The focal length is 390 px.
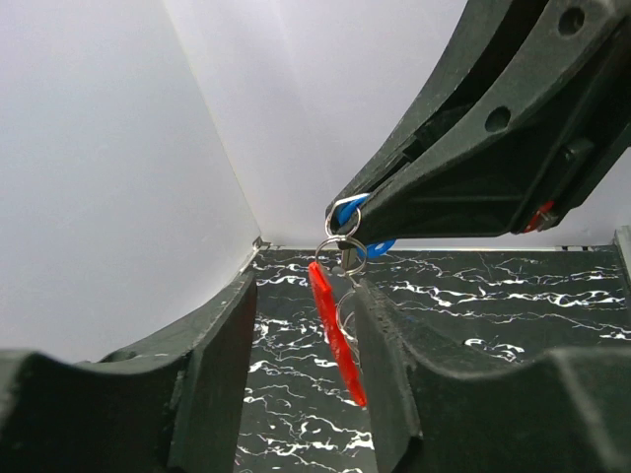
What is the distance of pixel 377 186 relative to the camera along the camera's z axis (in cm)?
16.1

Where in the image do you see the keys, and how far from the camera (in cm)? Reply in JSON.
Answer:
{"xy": [347, 209], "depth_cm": 16.9}

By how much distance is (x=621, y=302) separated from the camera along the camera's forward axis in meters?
0.54

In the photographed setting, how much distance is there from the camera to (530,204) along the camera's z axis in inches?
5.91

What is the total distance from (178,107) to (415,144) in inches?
28.52

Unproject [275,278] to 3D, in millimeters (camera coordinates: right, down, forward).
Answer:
(-71, 85, 840)

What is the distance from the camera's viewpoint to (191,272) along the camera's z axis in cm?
81.7

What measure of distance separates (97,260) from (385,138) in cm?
54.4

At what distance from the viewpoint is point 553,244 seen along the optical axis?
69.5 centimetres

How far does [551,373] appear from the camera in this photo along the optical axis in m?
0.04

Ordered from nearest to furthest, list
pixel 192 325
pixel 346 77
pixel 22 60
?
pixel 192 325 < pixel 22 60 < pixel 346 77

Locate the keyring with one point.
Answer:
[335, 335]

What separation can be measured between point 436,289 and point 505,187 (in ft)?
1.81

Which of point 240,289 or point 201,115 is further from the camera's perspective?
point 201,115

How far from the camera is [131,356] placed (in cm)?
7.3

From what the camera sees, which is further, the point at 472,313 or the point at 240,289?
the point at 472,313

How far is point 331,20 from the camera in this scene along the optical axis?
2.021 feet

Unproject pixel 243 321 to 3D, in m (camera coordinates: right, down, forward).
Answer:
(-0.022, 0.027, 0.128)

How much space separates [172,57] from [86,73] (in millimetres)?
186
